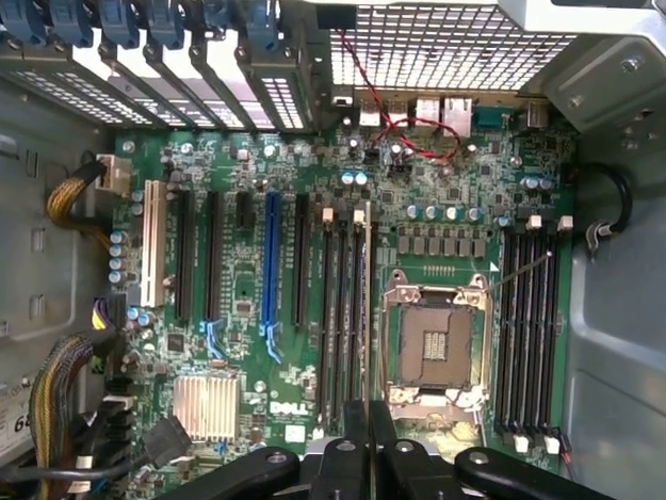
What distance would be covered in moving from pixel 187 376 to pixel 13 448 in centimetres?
10.1

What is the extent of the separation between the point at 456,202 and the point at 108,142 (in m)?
0.248

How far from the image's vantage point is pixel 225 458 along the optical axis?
29.7 centimetres

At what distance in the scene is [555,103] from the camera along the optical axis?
0.239m

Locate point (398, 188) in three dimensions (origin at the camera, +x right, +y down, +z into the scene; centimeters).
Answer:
(4.5, -4.3, 29.2)

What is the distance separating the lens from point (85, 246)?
0.916 ft

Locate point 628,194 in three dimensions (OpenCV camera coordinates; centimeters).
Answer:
(16.5, -3.1, 23.3)

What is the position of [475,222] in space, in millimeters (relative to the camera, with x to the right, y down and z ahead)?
(99, -19, 290)

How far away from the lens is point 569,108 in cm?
22.7

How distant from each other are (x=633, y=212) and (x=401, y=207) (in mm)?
135

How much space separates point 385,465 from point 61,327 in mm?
243

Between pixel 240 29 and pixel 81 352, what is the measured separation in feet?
0.600

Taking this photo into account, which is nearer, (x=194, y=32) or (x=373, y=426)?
(x=373, y=426)

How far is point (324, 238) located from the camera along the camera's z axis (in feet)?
0.950

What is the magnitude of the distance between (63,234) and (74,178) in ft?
0.150

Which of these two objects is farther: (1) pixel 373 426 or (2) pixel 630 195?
(2) pixel 630 195

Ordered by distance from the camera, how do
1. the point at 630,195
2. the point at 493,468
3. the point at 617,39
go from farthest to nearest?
the point at 630,195 → the point at 617,39 → the point at 493,468

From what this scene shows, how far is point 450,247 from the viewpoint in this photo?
0.285 metres

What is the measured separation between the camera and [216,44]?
0.609ft

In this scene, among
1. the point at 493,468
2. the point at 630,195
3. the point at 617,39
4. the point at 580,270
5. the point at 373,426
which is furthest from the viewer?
the point at 580,270

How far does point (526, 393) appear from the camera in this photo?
0.941ft

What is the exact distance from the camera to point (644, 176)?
0.734 ft
